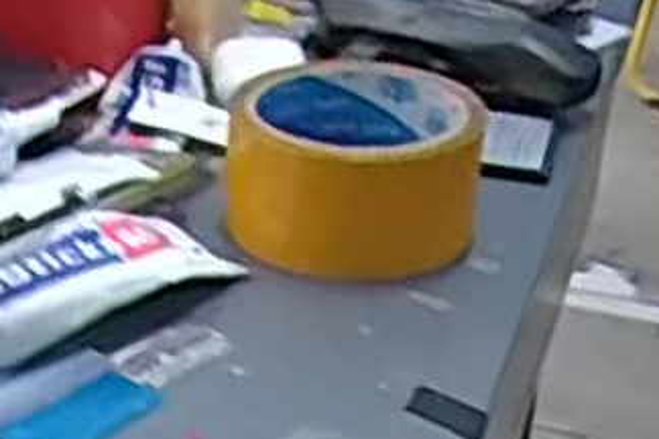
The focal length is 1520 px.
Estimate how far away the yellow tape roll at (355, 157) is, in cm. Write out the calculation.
Edges: (223, 172), (481, 172)
Real size ≈ 9.8 cm
Apparent size = 481 - 223 = 258 px
Distance = focal length * real size / apparent size = 1520 * 9.8 / 258 = 57.7 cm
